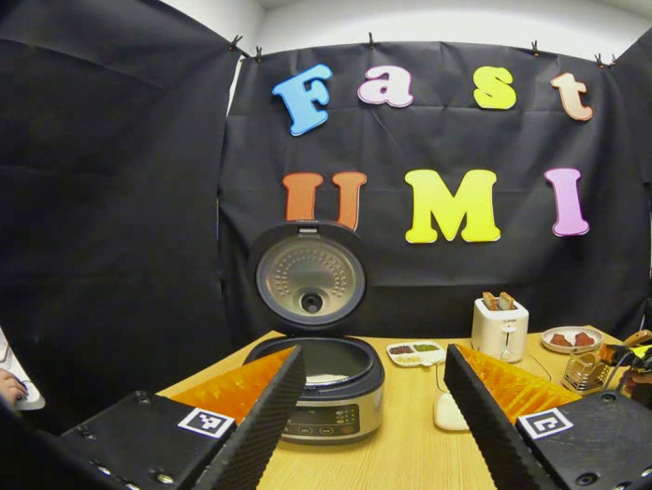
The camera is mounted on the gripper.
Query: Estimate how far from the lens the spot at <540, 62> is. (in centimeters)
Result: roughly 78.6cm
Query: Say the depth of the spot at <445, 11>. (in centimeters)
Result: roughly 110.7cm
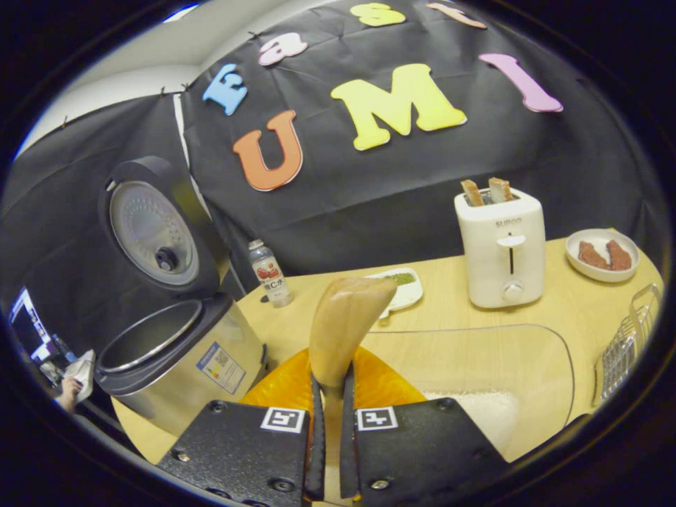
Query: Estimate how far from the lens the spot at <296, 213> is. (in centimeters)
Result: roughly 72.2cm
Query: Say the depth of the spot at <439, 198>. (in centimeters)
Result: roughly 56.7cm
